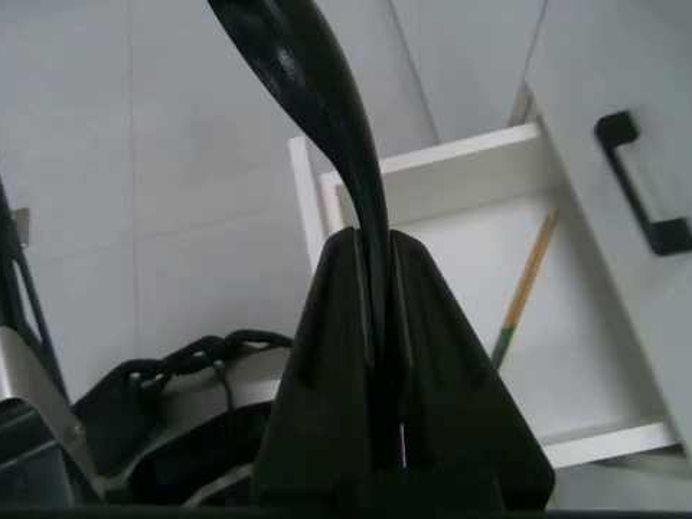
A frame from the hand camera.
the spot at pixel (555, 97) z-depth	17 inches.
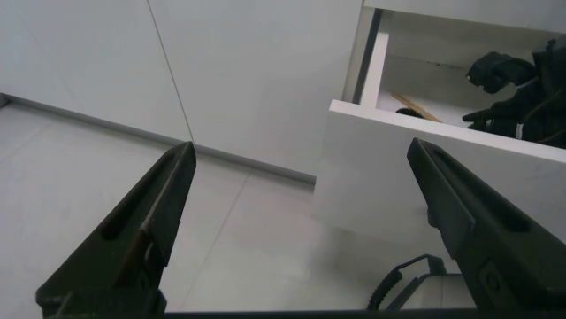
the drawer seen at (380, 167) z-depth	13 inches.
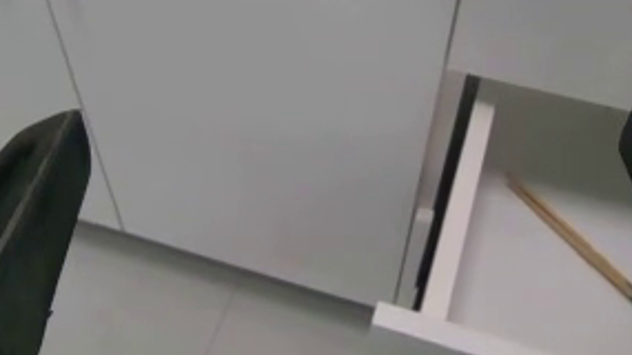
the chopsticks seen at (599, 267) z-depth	28 inches.
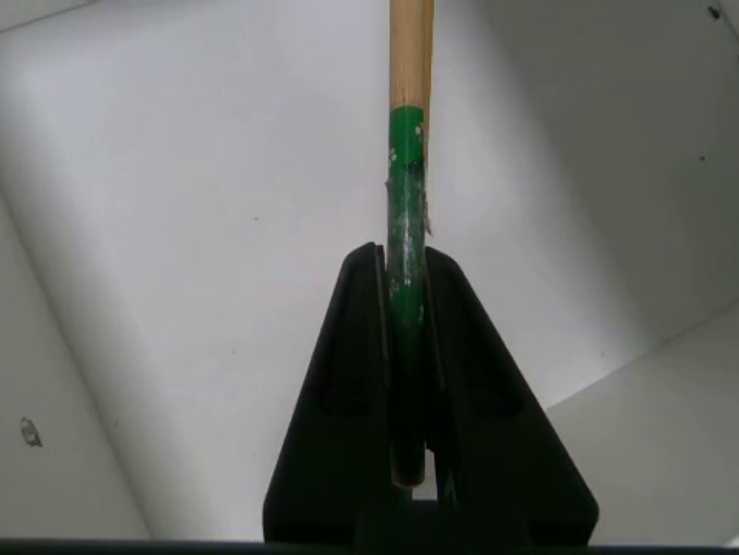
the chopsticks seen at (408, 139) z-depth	4 inches.
